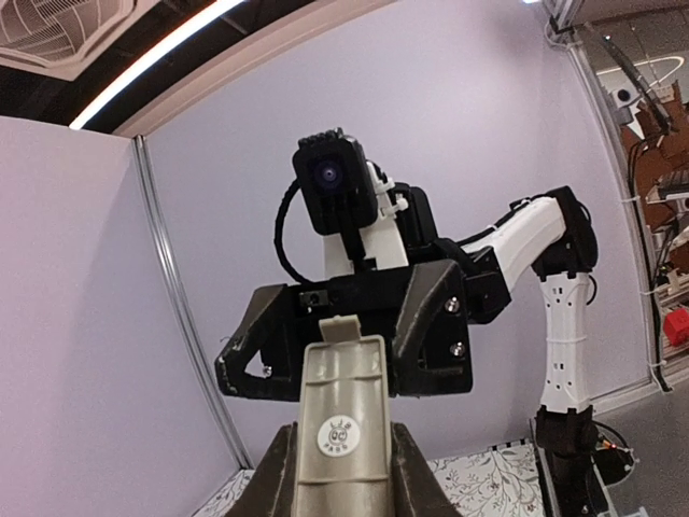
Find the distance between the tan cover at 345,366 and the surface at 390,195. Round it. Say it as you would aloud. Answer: fourteen centimetres
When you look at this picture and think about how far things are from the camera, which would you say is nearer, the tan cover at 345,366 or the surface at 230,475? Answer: the tan cover at 345,366
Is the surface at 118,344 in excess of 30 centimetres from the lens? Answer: yes
